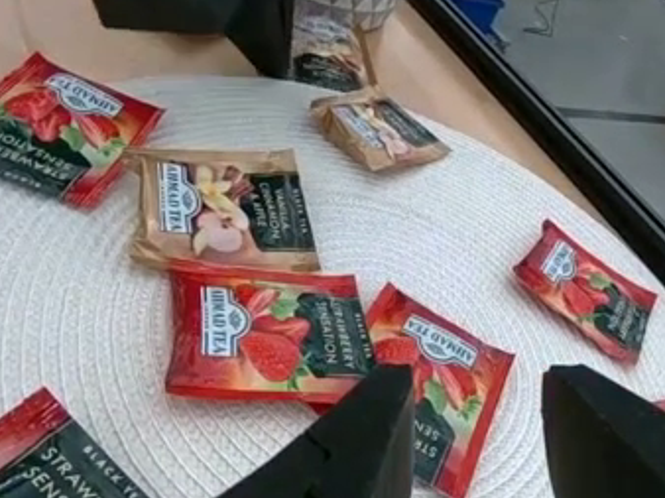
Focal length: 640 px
<question>In a horizontally flipped copy of this image, which side of the brown tea sachet near (223, 197) would the red sachet near (563, 274) be on, right or left?</question>
<answer>left</answer>
<question>To help someone find the brown tea sachet near (223, 197), should I tell them to look right of the red sachet near (563, 274) in the image?</question>
<answer>no</answer>
